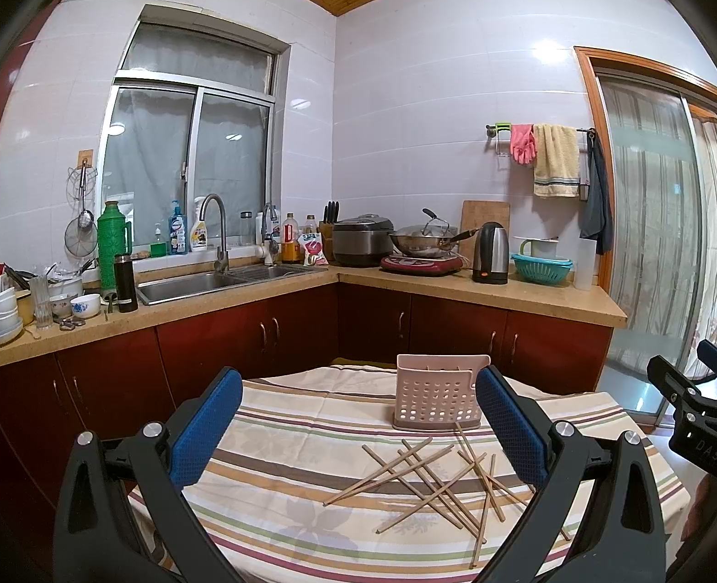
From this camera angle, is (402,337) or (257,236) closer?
(402,337)

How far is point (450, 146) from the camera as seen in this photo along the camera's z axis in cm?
135.7

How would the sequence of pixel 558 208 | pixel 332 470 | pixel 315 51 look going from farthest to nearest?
pixel 315 51 → pixel 558 208 → pixel 332 470

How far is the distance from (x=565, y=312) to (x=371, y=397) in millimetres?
627

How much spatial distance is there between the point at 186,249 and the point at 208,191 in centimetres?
42.3

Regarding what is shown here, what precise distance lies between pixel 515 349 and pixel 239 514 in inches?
34.79

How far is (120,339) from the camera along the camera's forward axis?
55.0 centimetres

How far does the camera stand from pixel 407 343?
1.080 metres

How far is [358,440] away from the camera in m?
0.487

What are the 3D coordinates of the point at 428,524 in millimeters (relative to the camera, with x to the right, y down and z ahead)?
(100, 334, 292)

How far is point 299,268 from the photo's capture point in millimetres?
1322

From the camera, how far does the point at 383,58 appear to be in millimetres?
1450

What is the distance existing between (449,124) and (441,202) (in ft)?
1.548

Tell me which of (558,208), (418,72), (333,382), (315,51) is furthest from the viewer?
(315,51)

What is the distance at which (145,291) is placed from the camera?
83.9cm

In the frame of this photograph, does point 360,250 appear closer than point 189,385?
No

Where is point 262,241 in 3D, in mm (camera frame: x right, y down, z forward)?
(-531, -276, 1476)

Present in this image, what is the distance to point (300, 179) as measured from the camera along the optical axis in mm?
1698

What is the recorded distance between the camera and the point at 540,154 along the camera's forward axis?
0.994 m

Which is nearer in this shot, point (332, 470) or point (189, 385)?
point (332, 470)

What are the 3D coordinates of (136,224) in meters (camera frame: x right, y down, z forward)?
(-1.143, -0.340, 1.088)

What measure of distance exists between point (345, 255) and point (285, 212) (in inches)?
22.66

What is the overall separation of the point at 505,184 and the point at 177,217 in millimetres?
1624
